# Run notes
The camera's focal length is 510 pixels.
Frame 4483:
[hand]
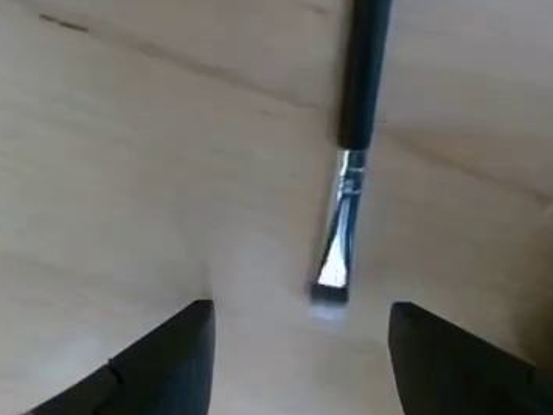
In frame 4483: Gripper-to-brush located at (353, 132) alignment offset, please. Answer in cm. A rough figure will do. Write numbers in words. One centimetre to the right / four centimetres up
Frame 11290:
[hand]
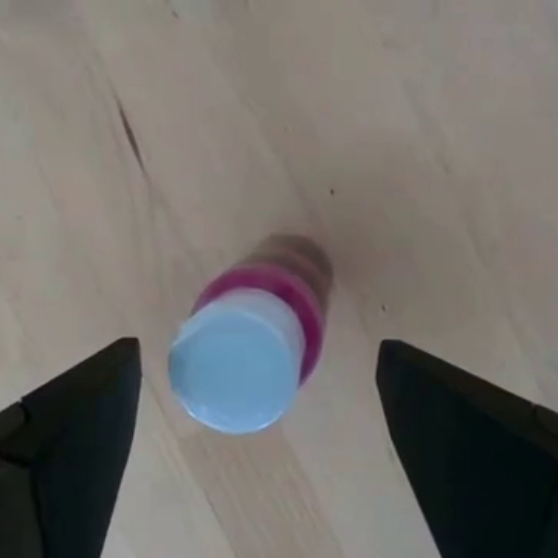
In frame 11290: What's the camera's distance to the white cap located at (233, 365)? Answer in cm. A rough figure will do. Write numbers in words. Ten centimetres
